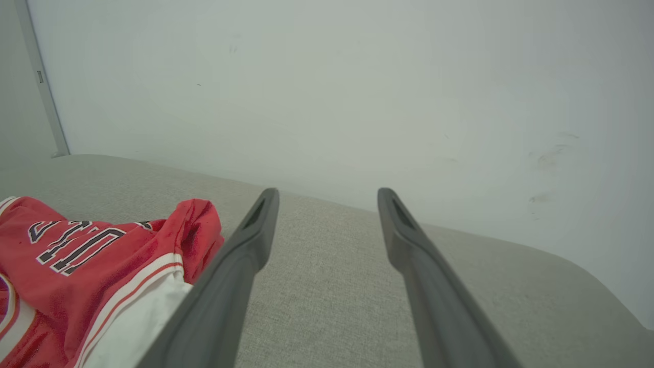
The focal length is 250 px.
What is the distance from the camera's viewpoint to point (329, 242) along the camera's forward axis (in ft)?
1.13

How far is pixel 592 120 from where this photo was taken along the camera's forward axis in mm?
468

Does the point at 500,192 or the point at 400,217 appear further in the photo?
the point at 500,192

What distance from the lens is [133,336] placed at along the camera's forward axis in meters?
0.17

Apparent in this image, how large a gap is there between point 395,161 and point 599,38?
43.3cm

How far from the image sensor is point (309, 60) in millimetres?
560

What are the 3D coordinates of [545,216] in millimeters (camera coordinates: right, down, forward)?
(503, 81, 557)

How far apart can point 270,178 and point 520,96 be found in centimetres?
60.6

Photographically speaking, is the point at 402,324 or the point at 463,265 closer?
the point at 402,324

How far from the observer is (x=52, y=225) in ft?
0.85

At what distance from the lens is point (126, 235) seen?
231mm

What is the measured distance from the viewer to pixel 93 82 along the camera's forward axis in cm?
73.4

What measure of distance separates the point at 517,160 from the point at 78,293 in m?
0.71

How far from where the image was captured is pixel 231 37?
0.58 meters

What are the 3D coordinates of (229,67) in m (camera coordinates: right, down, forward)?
(-0.239, -0.283, 0.612)

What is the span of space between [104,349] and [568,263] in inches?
23.41

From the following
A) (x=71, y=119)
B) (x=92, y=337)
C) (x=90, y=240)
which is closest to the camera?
(x=92, y=337)
